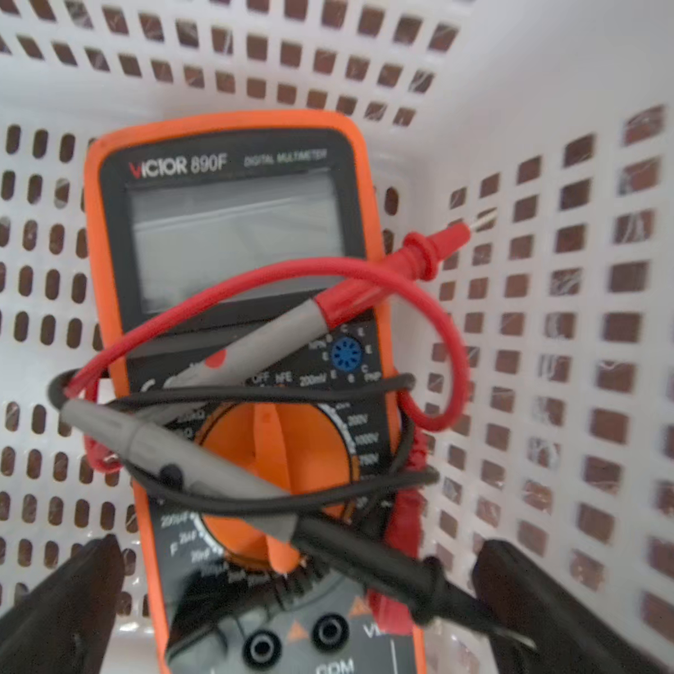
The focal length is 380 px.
With x increasing rightward, is the step dx from the image centre to the orange-and-black multimeter at (216, 195) positive? -> No.
Suppose a robot must pull the orange-and-black multimeter at (216, 195), not push it, so it ends up further off-centre in the image. Which side of the orange-and-black multimeter at (216, 195) should the gripper hold, right or left? -> Left.
